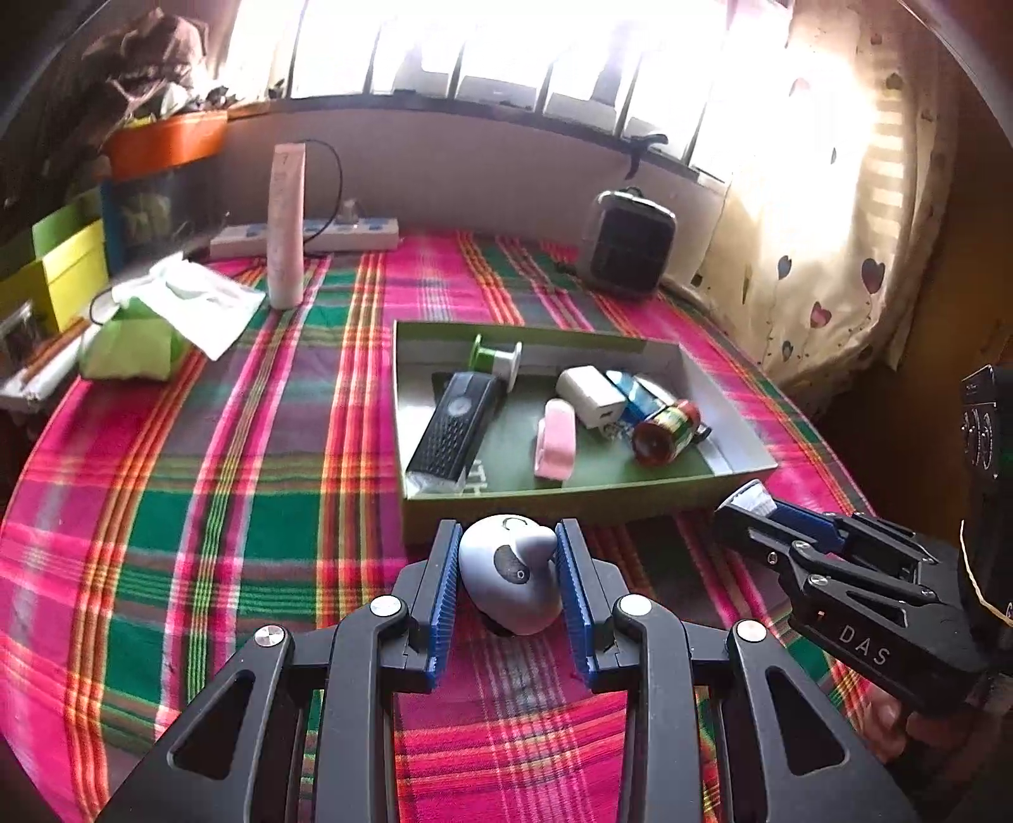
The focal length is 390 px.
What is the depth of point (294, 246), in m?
0.26
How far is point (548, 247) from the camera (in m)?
0.58
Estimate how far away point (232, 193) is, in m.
0.44
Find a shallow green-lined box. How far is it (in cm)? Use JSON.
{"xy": [610, 490], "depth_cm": 17.3}
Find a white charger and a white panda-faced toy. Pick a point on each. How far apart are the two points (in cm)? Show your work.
White charger: pixel (599, 404), depth ≈ 24.5 cm
White panda-faced toy: pixel (504, 555), depth ≈ 10.6 cm
Difference across the image ≈ 8.0 cm
Depth difference = 24.5 - 10.6 = 13.9 cm
Straight-line distance = √(difference across the image² + depth difference²) = √(8.0² + 13.9²) = 16.0 cm
